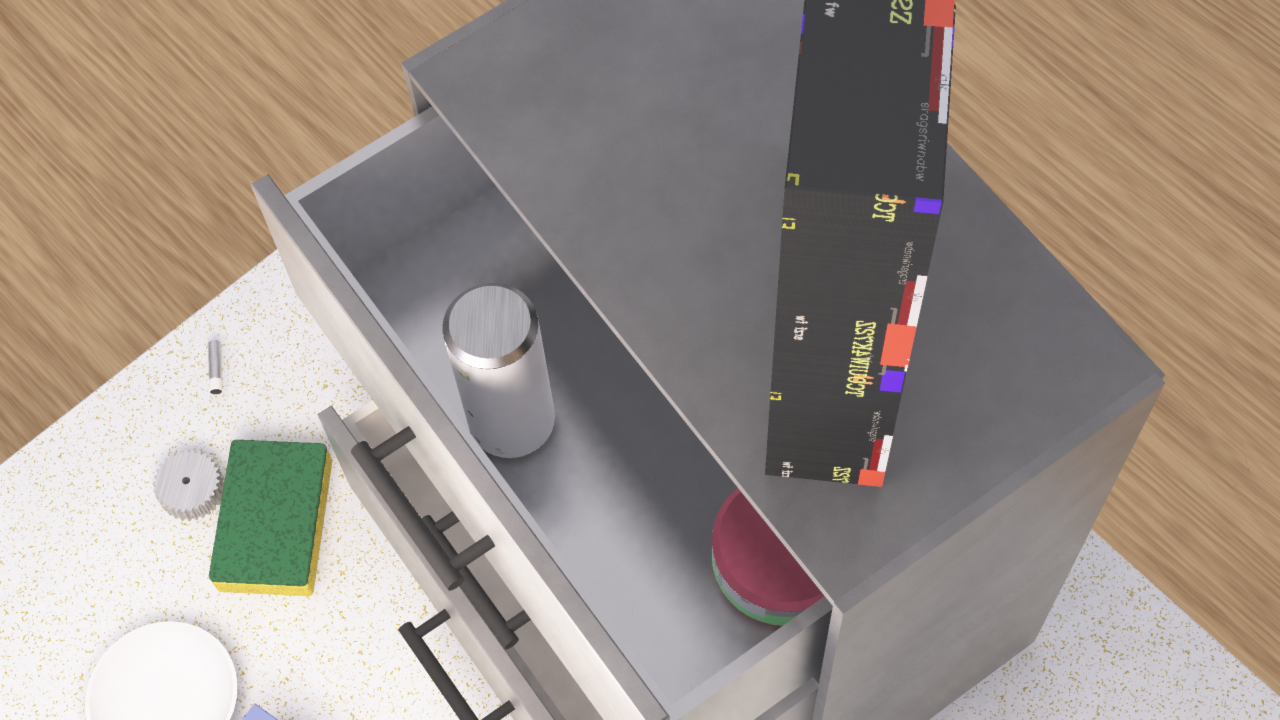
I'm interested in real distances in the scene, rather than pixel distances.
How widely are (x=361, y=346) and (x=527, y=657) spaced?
41.3 centimetres

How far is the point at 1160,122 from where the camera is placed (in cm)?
237.7

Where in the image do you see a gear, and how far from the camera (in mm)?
(188, 485), 1471 mm

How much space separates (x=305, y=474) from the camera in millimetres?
1461

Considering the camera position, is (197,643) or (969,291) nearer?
(969,291)

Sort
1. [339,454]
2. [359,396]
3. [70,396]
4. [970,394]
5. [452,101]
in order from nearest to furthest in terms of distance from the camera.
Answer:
1. [970,394]
2. [452,101]
3. [339,454]
4. [359,396]
5. [70,396]

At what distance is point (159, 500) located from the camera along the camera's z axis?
1466 millimetres

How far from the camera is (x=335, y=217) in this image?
1156mm

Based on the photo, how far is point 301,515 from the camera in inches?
56.94

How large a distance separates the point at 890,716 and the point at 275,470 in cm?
50.7

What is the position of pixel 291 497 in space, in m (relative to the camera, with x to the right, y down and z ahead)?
(-0.265, 0.104, 1.453)

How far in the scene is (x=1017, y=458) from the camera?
0.994 meters

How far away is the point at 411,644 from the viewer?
1.345 metres

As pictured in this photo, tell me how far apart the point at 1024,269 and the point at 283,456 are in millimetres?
656

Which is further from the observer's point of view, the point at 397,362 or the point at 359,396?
the point at 359,396

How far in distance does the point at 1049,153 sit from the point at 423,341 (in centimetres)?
135.3

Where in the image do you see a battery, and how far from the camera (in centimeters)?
(215, 367), 152.5 centimeters

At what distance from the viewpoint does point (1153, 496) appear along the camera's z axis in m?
2.163

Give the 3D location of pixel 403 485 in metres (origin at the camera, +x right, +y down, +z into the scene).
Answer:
(-0.182, 0.097, 1.475)
